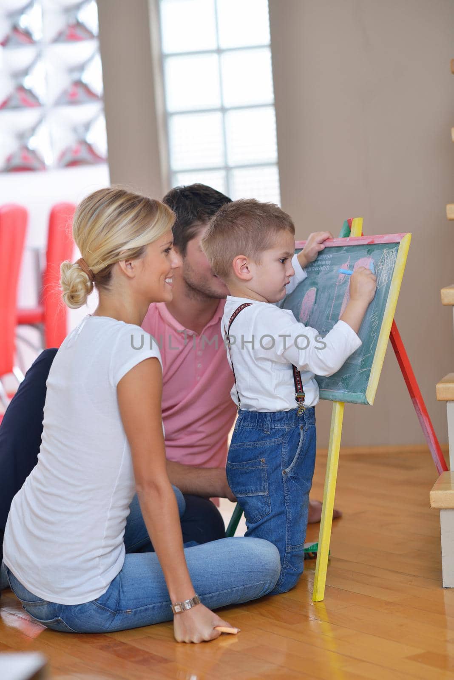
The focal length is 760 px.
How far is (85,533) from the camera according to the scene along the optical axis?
1.43 metres

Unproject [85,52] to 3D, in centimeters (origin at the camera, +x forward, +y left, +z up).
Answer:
(471, 88, 179)

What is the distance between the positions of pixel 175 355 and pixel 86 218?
0.67 metres

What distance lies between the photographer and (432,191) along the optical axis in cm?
318

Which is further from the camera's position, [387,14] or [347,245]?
[387,14]

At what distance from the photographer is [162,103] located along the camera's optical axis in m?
3.56

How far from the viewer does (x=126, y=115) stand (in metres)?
3.54

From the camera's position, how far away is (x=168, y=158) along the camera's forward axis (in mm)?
3566

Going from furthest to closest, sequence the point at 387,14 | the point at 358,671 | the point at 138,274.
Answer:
the point at 387,14 → the point at 138,274 → the point at 358,671

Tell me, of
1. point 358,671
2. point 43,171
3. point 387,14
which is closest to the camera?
point 358,671

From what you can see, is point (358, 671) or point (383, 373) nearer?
point (358, 671)

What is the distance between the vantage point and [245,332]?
5.54 feet

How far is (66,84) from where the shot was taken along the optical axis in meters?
4.75

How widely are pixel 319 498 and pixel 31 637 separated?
1.30m

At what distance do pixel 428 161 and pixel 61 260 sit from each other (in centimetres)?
233

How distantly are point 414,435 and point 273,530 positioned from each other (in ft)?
5.62

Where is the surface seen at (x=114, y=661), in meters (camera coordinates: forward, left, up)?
(1.39, 0.21, -0.59)

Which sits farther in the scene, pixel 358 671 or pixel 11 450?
pixel 11 450

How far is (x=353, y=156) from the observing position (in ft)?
10.7

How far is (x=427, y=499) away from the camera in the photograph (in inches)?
96.2

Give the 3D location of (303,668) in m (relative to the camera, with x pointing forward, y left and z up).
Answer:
(1.32, -0.13, -0.57)

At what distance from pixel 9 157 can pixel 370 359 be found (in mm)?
3867

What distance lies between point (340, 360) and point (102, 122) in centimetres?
359
